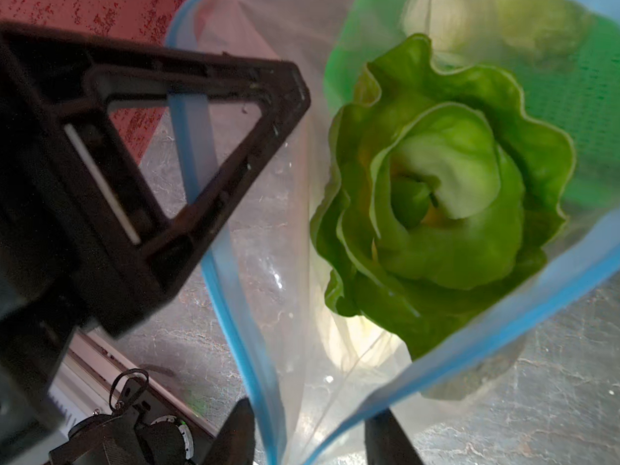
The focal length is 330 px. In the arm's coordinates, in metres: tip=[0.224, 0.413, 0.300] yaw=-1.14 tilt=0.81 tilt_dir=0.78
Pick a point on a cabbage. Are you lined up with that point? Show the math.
Cabbage: at (436, 218)
Where the gripper would land if lowered vertically: (399, 358)
Gap right in the image ~ 0.042 m
Gap up in the image ~ 0.067 m
Image right, in the arm's axes = (cos(yaw), sin(yaw)) = (cos(-1.14), sin(-1.14)) = (0.418, -0.909)
Image up, in the arm's axes = (-sin(yaw), cos(yaw)) = (0.909, 0.418)
Move = gap right * image right + gap up * image up = 0.042 * (0.418, -0.909) + 0.067 * (0.909, 0.418) = (0.078, -0.010) m
New position = tip + move = (0.224, 0.413) + (0.078, -0.010) = (0.302, 0.403) m
Length of the move = sqrt(0.078**2 + (-0.010)**2) = 0.079 m
Lined up (within 0.02 m)? 0.079 >= 0.02, so no
